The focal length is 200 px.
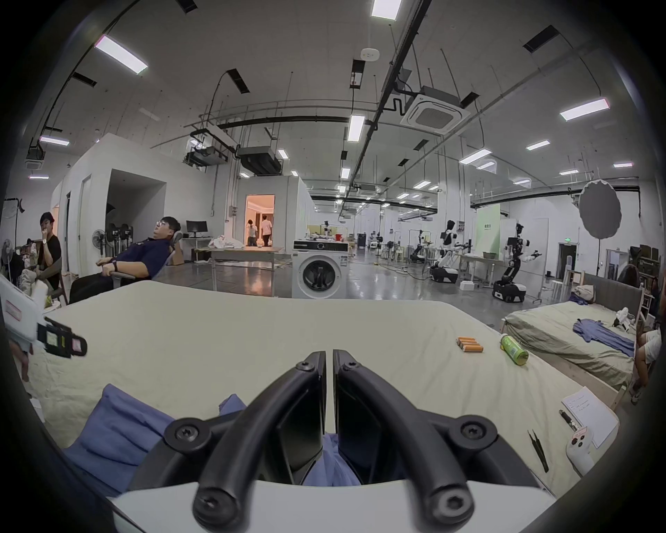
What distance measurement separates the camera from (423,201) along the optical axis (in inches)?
311.34

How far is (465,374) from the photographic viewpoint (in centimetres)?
39.3

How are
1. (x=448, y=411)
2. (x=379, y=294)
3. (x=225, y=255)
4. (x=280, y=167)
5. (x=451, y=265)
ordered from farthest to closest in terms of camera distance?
(x=280, y=167)
(x=451, y=265)
(x=379, y=294)
(x=225, y=255)
(x=448, y=411)

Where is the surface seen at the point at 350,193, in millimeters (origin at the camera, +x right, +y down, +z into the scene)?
(725, -3111, 7967)

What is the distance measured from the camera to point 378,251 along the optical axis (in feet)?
24.531

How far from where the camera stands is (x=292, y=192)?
6.654 meters

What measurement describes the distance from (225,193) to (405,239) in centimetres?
715.9

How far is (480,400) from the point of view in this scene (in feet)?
0.956

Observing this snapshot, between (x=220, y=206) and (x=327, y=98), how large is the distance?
4950 millimetres

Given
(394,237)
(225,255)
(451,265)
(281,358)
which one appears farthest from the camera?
(394,237)

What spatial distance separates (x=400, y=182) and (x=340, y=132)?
3355 mm

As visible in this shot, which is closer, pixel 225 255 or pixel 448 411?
pixel 448 411

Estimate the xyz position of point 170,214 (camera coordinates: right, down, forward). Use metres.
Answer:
(-4.601, -1.473, 4.230)

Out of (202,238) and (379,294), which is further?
(202,238)

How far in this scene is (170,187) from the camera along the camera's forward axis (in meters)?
4.029

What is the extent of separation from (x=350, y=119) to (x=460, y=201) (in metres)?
5.014

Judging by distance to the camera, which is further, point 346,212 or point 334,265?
point 346,212

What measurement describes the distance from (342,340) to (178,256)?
598.2 centimetres

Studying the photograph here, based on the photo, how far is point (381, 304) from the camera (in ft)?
3.216

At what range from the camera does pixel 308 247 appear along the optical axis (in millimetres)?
2052

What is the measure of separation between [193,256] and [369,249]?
640.5 cm

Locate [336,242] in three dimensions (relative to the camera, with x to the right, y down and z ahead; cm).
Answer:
(4.1, -25.5, 206.4)

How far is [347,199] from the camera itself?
7.701 meters
